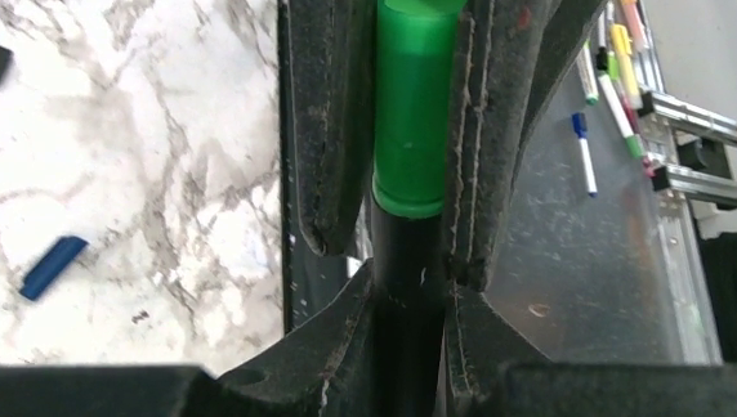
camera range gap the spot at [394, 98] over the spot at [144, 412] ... 4.9cm
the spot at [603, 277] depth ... 60.8cm
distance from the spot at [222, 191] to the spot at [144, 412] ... 39.5cm
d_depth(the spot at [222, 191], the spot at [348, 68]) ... 34.2cm
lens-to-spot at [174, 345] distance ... 37.6cm
